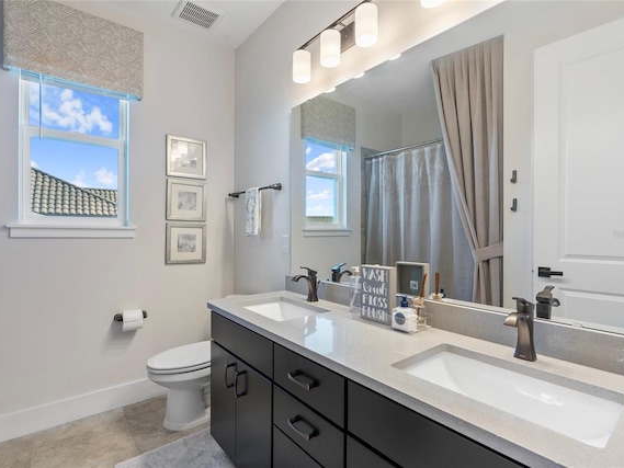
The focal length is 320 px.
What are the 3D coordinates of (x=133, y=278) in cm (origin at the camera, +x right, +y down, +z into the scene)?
(-130, 33, 228)

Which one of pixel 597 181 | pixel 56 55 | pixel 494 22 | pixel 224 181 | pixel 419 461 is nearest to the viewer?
pixel 419 461

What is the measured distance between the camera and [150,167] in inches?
92.1

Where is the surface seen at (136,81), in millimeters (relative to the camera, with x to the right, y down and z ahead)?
(-1234, -1070, 2203)

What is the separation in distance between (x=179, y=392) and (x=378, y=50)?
89.5 inches

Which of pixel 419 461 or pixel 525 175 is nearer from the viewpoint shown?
pixel 419 461

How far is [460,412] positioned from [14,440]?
2.53 metres

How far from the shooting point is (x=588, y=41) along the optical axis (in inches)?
38.1

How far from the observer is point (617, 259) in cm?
93

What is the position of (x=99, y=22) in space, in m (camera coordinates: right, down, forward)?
(-1.41, -1.40, 2.07)

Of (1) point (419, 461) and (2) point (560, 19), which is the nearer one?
(1) point (419, 461)

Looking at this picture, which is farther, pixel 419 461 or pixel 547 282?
pixel 547 282

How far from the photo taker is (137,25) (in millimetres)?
2263

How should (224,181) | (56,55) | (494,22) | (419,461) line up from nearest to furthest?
(419,461), (494,22), (56,55), (224,181)

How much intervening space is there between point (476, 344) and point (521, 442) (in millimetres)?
547

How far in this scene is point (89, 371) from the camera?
212cm

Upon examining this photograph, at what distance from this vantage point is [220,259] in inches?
106

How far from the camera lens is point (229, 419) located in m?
1.53

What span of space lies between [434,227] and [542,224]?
0.39 m

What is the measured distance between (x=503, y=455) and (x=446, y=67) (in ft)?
4.35

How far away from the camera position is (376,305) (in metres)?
1.37

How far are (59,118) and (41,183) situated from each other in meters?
0.45

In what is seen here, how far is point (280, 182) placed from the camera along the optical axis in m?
2.23
